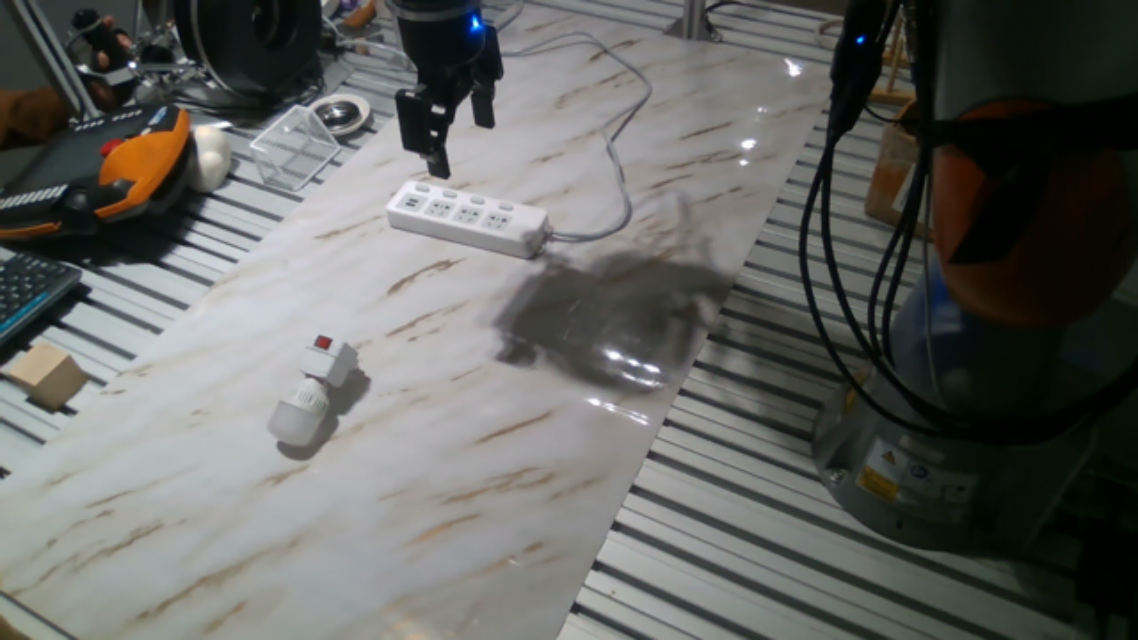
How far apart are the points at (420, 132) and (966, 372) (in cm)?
51.0
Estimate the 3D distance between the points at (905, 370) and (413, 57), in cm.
50.7
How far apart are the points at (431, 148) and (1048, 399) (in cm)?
57.1
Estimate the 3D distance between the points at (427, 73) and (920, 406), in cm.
51.4
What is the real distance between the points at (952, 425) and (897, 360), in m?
0.07
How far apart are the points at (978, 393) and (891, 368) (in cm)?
6.9
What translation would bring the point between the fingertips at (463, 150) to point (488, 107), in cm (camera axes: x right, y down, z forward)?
2.5, -4.5, 0.2
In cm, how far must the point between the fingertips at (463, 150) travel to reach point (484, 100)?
5.6
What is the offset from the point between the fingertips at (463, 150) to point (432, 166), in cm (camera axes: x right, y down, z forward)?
-2.3, 2.5, -4.7
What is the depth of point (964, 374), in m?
0.66
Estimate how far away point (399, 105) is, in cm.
74.0
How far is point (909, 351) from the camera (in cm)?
68.1
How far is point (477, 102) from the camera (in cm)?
84.9
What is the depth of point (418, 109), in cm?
73.1
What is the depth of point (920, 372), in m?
0.67
